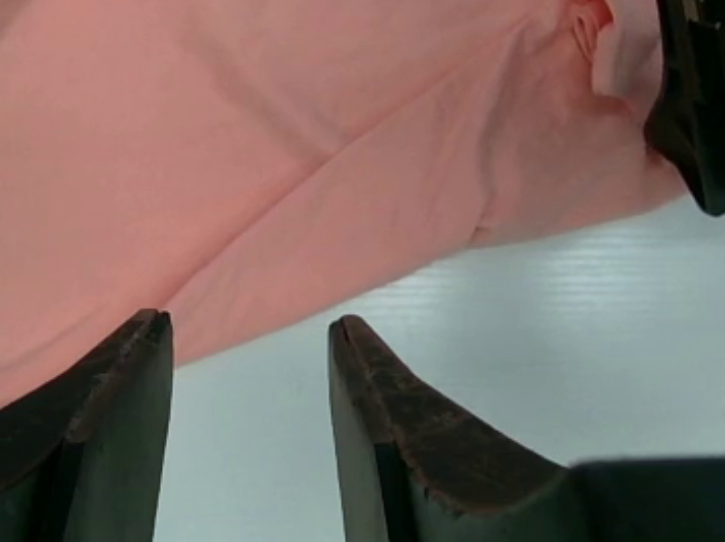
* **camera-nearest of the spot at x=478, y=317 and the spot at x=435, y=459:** The spot at x=435, y=459.
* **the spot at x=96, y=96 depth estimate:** 14 in.
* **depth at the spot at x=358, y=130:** 15 in.
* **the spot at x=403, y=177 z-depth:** 15 in.
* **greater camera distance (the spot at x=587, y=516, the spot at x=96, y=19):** The spot at x=96, y=19.
